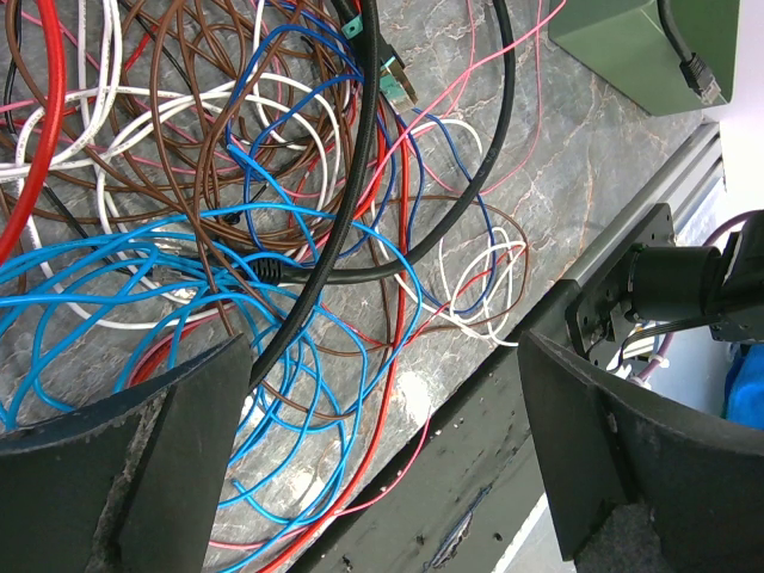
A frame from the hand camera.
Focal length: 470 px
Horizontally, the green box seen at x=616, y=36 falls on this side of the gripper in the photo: right
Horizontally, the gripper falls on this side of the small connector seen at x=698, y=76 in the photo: left
